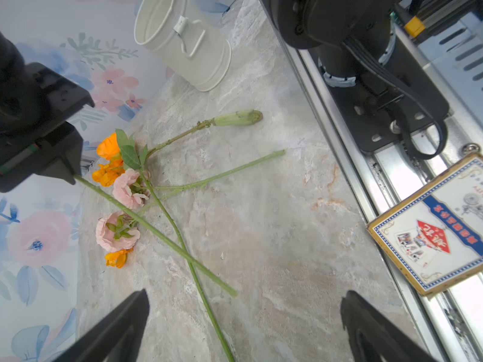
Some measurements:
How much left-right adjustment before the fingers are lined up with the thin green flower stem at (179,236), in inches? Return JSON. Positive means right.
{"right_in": -4.1}
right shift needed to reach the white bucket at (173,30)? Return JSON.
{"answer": false}
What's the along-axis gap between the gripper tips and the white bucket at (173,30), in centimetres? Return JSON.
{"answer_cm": 25.8}
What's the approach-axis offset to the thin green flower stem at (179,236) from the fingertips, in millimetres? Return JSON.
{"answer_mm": 208}
